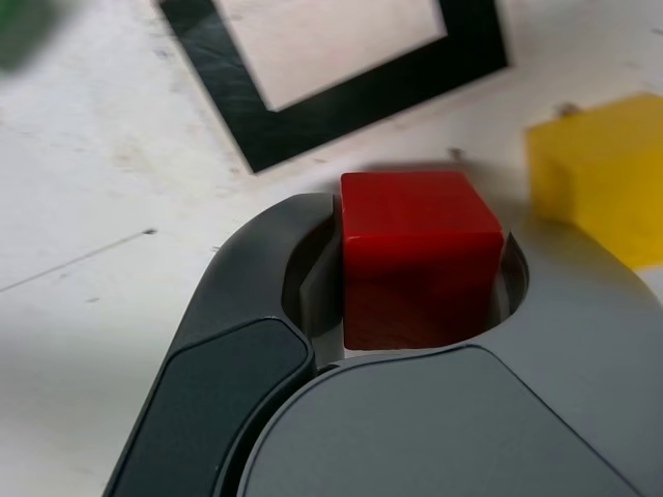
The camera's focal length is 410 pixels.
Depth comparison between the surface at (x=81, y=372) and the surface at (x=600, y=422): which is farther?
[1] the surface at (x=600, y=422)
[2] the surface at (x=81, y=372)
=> 2
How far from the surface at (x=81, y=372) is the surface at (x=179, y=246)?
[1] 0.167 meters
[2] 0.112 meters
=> 2
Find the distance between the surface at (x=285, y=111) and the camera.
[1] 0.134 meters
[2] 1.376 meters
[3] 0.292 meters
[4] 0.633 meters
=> 1
